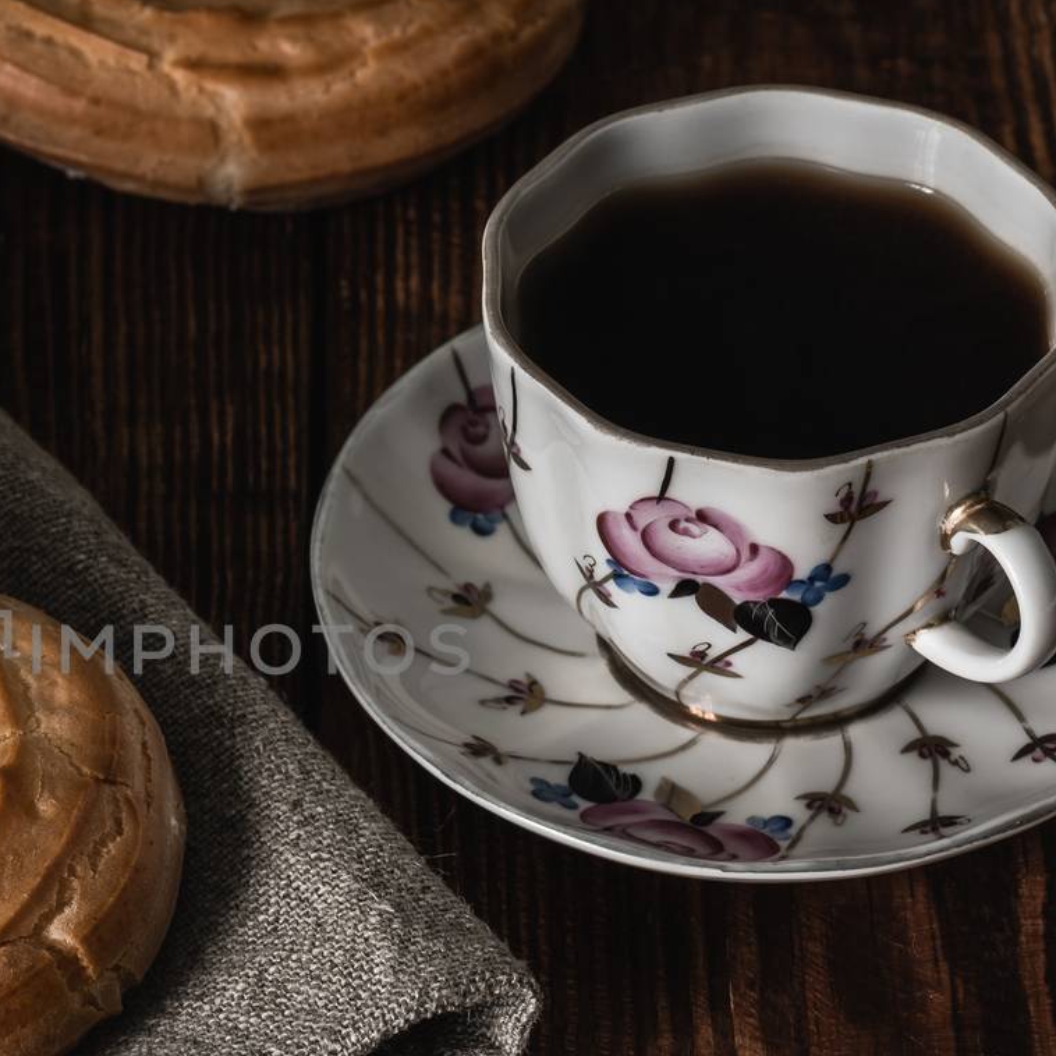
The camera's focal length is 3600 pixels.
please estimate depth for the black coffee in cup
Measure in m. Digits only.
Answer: 0.529
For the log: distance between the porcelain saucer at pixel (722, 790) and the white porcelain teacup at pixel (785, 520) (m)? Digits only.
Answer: 0.052
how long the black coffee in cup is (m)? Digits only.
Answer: 0.080
